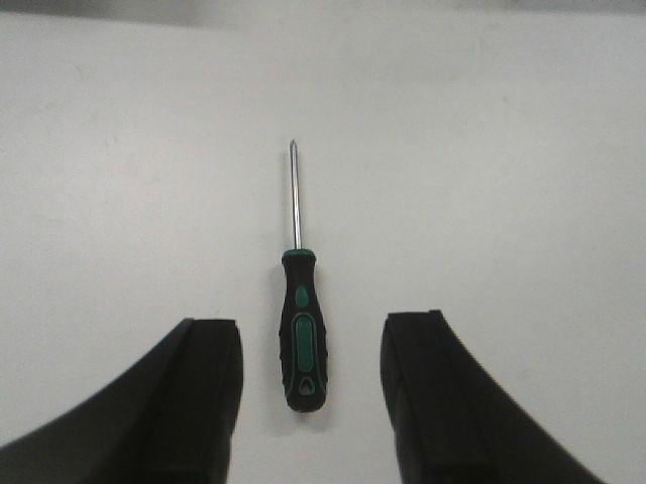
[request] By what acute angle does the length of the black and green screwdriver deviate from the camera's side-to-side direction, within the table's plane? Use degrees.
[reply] 87°
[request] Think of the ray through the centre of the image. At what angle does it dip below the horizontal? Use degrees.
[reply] 68°
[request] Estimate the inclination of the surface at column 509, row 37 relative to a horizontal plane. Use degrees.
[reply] 0°
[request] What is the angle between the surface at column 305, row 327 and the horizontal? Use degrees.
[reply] 9°
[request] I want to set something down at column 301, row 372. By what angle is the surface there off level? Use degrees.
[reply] 15°
